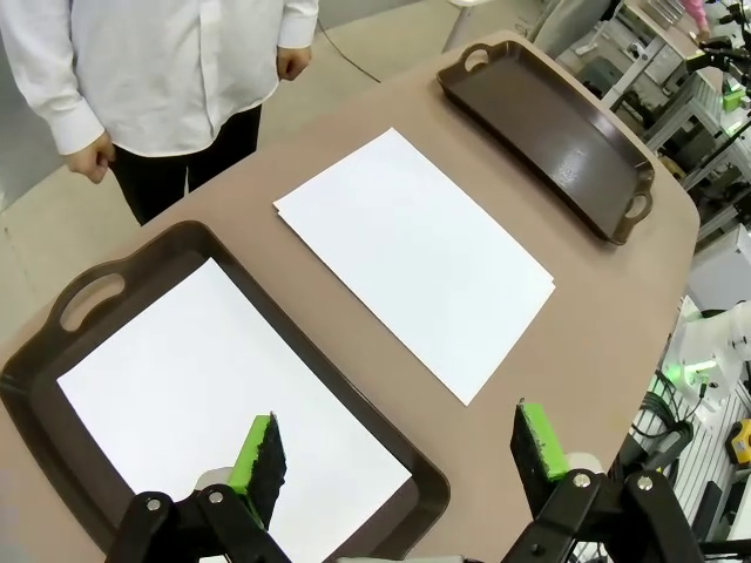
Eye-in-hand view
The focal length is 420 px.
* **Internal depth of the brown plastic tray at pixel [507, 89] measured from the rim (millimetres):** 24 mm
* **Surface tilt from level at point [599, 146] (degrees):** 3 degrees
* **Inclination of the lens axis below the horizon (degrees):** 62 degrees
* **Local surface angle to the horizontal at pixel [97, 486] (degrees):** 3 degrees
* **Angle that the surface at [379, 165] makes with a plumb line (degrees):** 89 degrees
